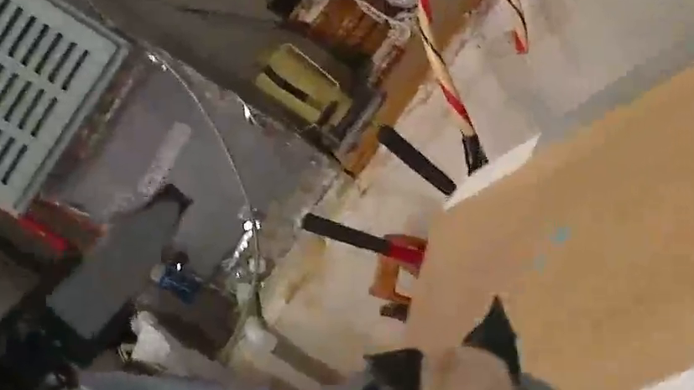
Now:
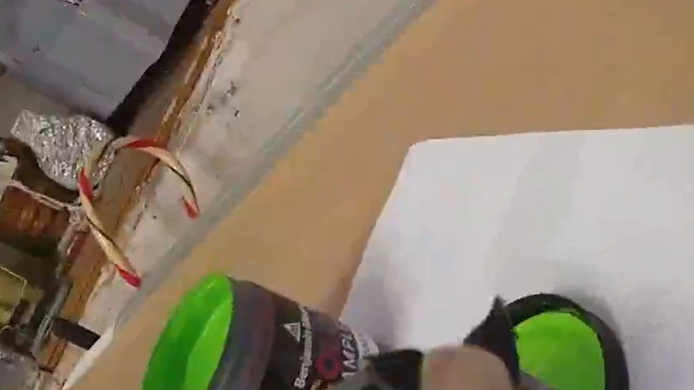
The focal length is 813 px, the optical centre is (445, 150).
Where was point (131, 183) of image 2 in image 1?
[460, 7]
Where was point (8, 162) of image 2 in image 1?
out of view
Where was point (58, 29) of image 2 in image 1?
out of view
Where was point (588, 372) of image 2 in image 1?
out of view
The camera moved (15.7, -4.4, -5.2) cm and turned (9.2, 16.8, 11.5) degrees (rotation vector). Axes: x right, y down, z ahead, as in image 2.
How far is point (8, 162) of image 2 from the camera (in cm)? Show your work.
Same point in image 1: out of view, so can't triangulate
Estimated depth: about 168.8 cm
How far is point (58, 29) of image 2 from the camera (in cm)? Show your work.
Same point in image 1: out of view, so can't triangulate
Estimated depth: about 159.7 cm
